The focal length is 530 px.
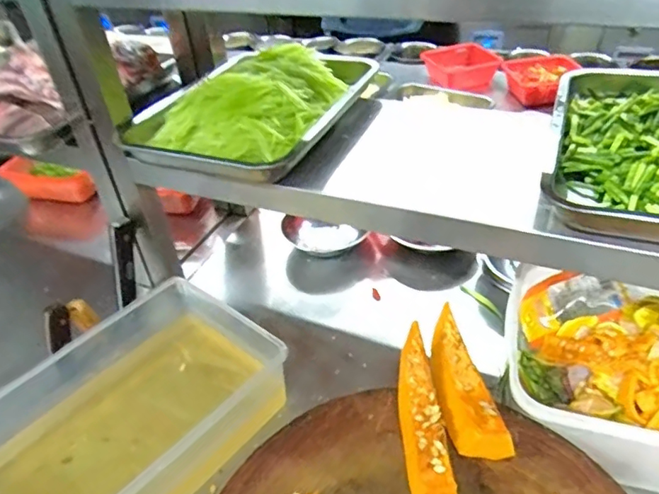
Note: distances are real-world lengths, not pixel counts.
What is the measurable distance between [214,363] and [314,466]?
0.888 feet

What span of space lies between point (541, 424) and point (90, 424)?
0.532m

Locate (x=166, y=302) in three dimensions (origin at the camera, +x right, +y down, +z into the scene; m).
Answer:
(-0.238, 0.081, 0.774)

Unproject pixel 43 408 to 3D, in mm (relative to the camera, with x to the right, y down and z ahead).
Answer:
(-367, 207, 679)

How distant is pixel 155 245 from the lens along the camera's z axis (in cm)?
84.4

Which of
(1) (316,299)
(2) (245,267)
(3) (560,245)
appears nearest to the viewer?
(3) (560,245)

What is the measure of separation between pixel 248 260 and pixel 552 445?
65.0 cm

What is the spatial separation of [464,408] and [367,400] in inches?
4.25

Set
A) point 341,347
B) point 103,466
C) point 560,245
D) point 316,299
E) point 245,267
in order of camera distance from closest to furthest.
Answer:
point 560,245, point 103,466, point 341,347, point 316,299, point 245,267

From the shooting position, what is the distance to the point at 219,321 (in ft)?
2.568

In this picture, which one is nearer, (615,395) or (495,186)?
(615,395)

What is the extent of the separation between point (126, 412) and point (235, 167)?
344 mm

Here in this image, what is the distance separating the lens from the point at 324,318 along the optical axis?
33.29 inches

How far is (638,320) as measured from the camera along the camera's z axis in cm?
65.5

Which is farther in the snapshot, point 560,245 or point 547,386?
point 547,386

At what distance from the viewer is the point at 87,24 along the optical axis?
1.972 ft

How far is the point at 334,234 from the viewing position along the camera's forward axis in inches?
38.97

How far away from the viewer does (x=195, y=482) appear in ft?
1.957

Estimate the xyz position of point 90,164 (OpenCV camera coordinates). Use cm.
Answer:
(-36.6, -12.6, 81.1)

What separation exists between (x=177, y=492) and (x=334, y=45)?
5.238ft

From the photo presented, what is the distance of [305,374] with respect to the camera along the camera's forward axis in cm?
77.3

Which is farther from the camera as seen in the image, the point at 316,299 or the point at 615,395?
the point at 316,299

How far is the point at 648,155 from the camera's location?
1.837ft
